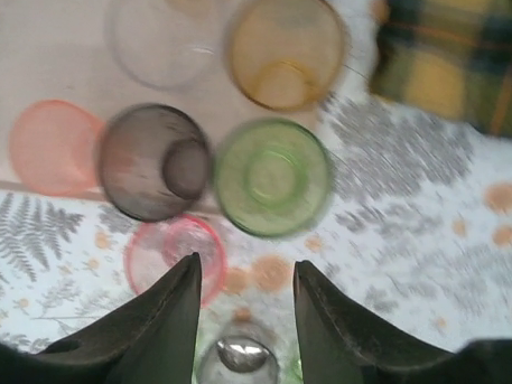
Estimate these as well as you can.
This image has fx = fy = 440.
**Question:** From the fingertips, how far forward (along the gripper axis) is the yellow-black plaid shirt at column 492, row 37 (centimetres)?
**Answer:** 29.3 centimetres forward.

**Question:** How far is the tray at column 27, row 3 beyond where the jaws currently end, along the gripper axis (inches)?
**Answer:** About 14.3 inches, forward only.

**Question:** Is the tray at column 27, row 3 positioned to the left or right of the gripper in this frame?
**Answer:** Hmm, left.

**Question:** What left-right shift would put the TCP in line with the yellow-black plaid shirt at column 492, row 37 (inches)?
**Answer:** 8.5 inches to the right, approximately.

